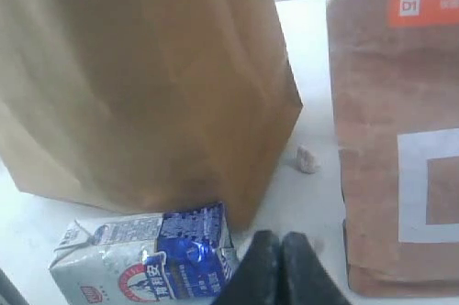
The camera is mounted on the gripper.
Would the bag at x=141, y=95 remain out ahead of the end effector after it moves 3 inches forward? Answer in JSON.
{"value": true}

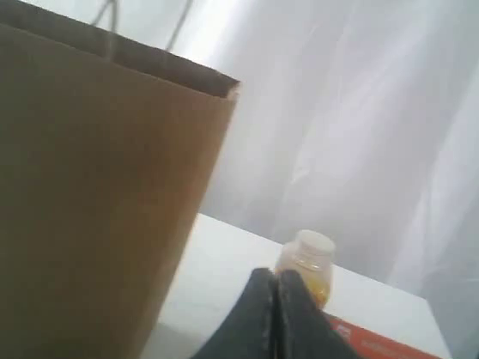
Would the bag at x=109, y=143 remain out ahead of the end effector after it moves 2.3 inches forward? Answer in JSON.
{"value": true}

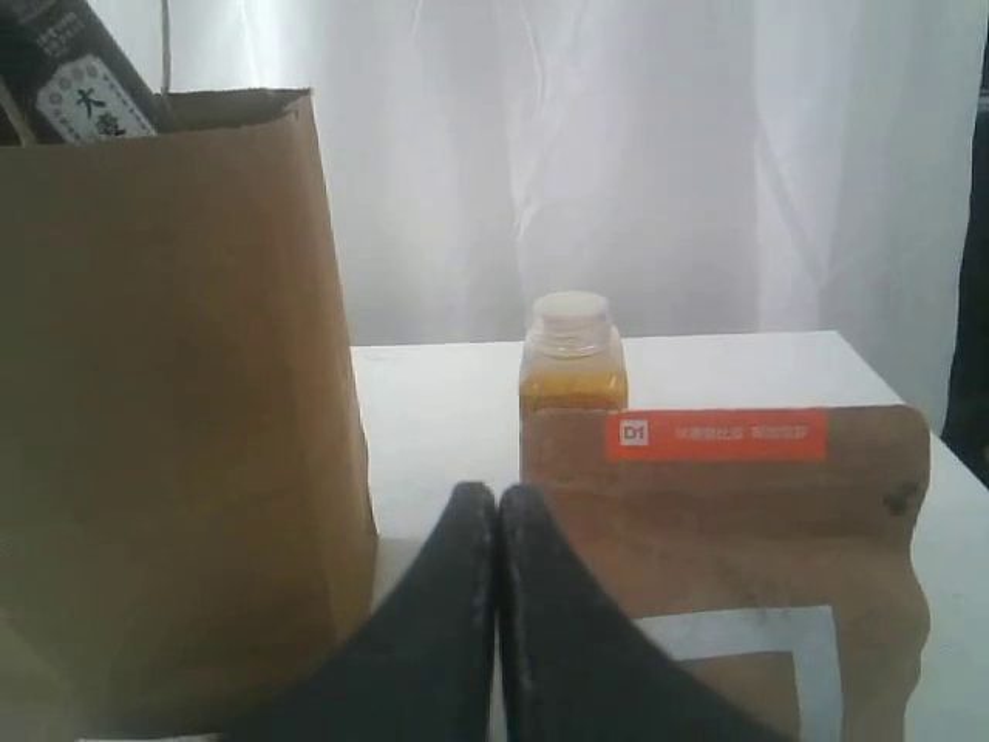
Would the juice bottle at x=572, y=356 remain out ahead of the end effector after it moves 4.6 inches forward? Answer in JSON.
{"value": true}

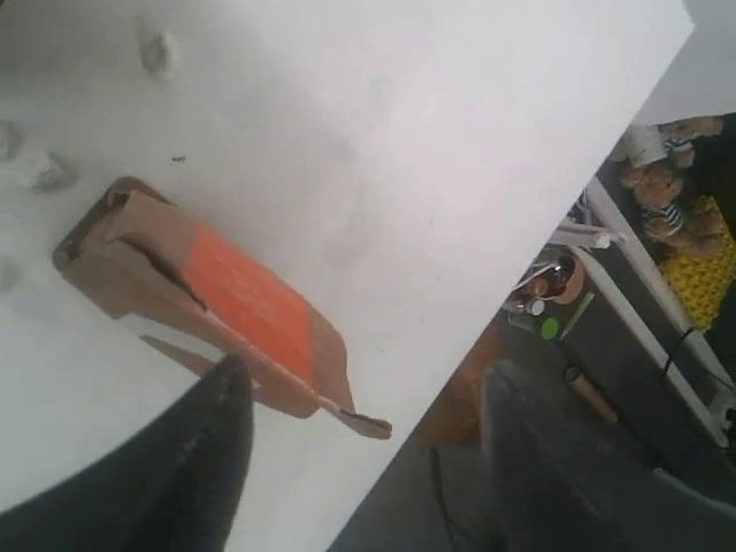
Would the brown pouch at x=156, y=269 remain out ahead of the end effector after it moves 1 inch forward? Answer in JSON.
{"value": true}

